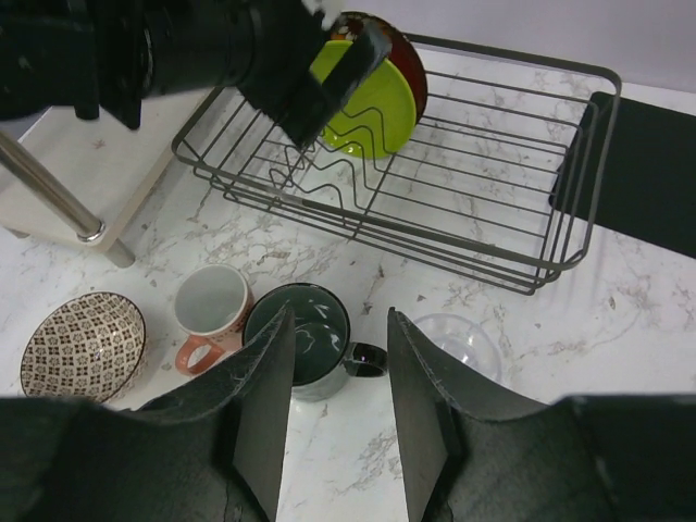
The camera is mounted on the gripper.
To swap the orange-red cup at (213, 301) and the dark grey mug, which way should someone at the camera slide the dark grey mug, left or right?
left
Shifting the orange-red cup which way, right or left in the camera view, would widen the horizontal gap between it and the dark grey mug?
left
